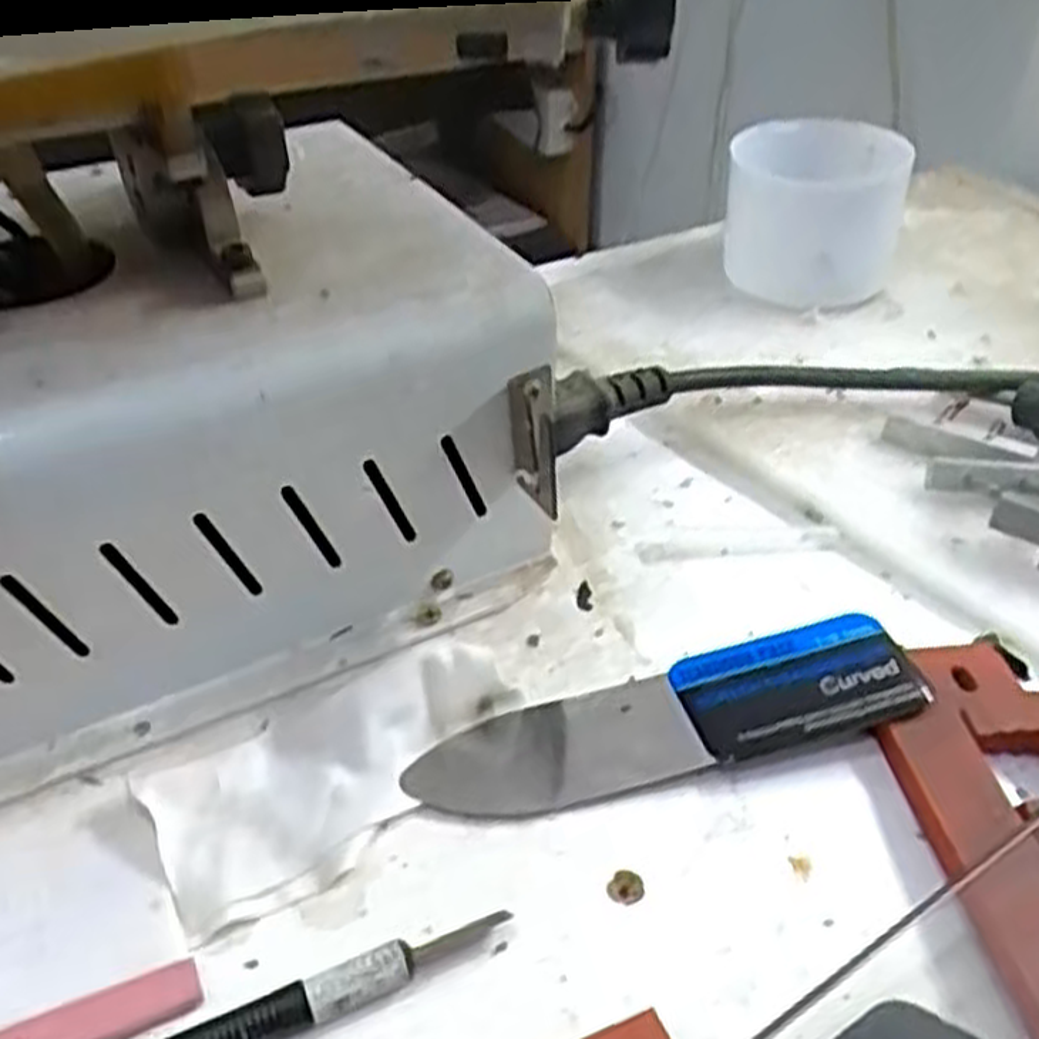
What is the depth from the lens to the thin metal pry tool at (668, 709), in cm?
25.8
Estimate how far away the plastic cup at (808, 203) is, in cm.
41.4
